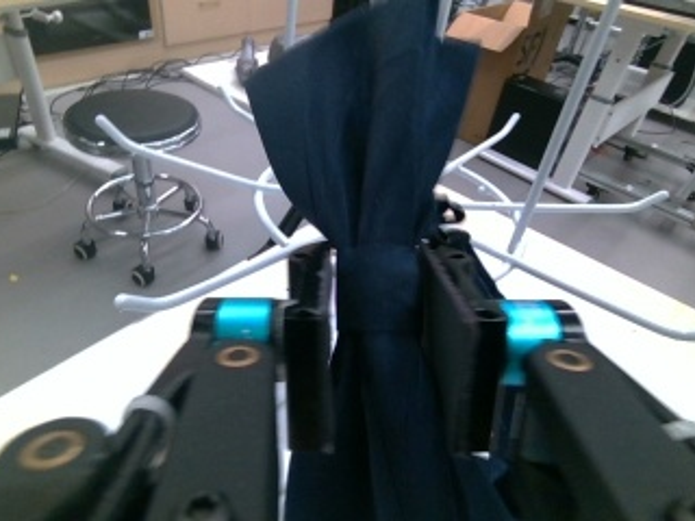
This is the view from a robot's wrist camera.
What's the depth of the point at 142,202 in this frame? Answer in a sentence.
The point at 142,202 sits 130 cm from the camera.
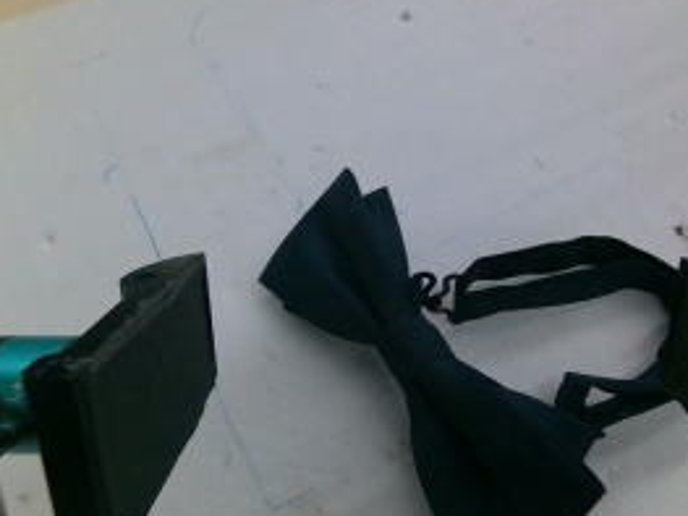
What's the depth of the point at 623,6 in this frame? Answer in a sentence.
The point at 623,6 sits 26 cm from the camera.
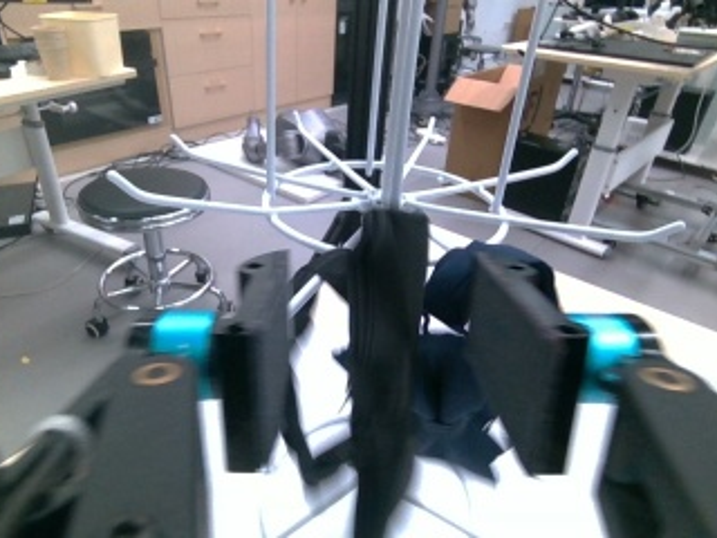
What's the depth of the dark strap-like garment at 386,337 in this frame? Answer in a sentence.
The dark strap-like garment at 386,337 sits 14 cm from the camera.
